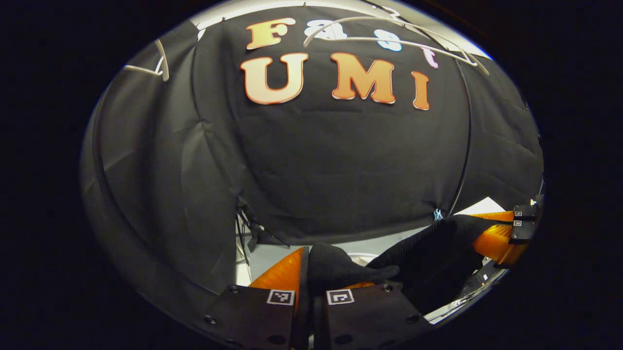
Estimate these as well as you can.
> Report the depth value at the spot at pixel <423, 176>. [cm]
approx. 83 centimeters
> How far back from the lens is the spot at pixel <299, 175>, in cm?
approx. 86 centimeters
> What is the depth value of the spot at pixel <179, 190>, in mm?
approx. 510 millimeters
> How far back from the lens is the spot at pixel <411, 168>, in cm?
approx. 81 centimeters
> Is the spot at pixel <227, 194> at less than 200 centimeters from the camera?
yes
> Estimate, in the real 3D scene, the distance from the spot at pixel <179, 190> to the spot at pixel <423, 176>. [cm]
approx. 137 centimeters
